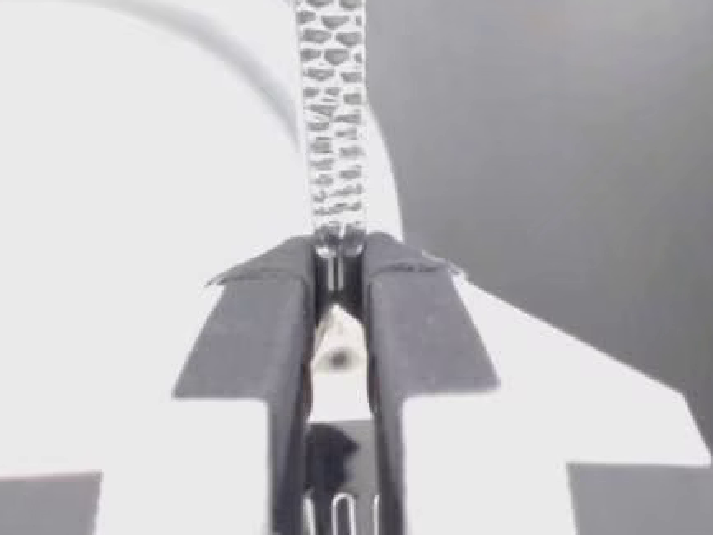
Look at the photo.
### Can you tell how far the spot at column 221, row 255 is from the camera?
14.2 in

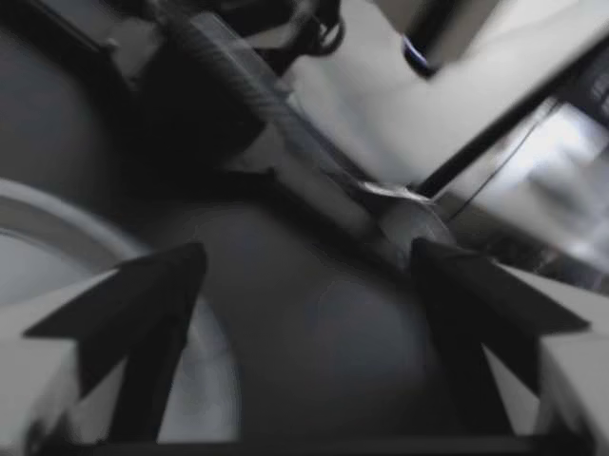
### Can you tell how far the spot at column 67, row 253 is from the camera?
15.6 in

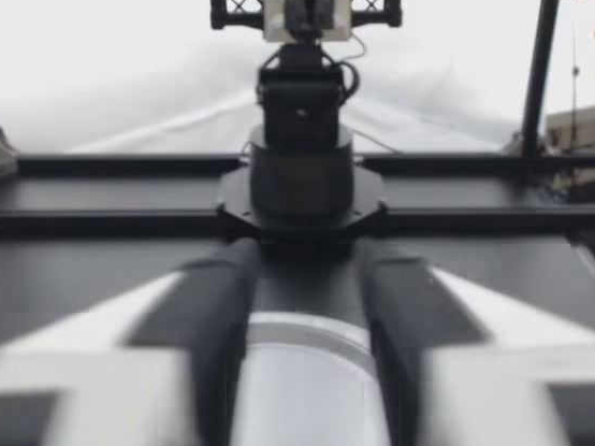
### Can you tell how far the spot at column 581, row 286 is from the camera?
27.0 in

